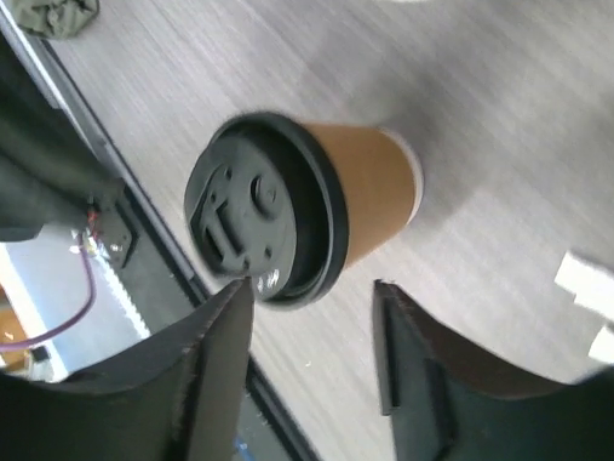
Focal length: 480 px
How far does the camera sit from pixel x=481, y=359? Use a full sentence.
The camera sees pixel x=481, y=359 at a depth of 83 mm.
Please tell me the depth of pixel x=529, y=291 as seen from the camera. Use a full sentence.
The distance from the camera to pixel x=529, y=291 is 228 mm.
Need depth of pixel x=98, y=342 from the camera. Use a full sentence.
The distance between the lens and pixel x=98, y=342 is 666 mm.
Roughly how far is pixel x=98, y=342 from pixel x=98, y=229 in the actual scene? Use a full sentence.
The estimated distance from pixel x=98, y=229 to pixel x=98, y=342 is 198 mm.
